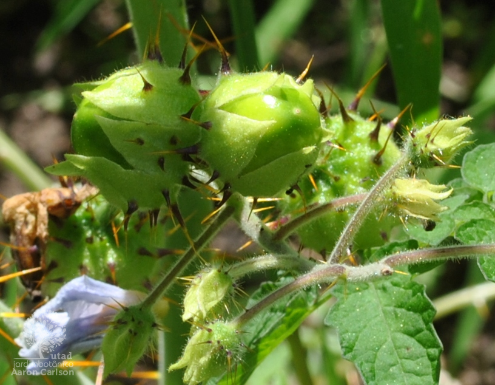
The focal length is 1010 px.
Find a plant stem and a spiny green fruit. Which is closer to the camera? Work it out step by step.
Plant stem: pixel (366, 209), depth ≈ 14.1 cm
Spiny green fruit: pixel (117, 246), depth ≈ 16.2 cm
Compare the depths: 14.1 < 16.2
Closer to the camera: plant stem
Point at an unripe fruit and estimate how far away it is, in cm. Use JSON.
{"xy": [135, 135], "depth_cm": 13.2}
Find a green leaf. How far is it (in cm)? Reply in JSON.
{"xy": [388, 330], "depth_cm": 14.2}
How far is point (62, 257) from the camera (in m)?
0.162
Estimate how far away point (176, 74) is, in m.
0.138
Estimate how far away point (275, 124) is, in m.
0.130
